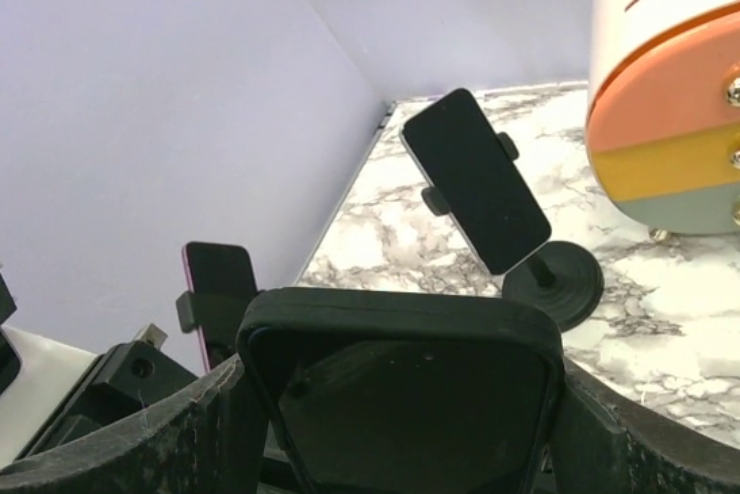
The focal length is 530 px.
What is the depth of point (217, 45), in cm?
72.1
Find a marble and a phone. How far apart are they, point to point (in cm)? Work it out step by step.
Marble: at (724, 332), depth ≈ 47.8 cm
Phone: at (451, 140), depth ≈ 41.9 cm
Gap in the image plane ≈ 29.6 cm
Depth gap = 47.8 - 41.9 = 5.9 cm
Distance = √(gap in the image plane² + depth gap²) = √(29.6² + 5.9²) = 30.2 cm
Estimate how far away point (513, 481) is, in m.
0.151
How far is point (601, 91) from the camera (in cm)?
39.4
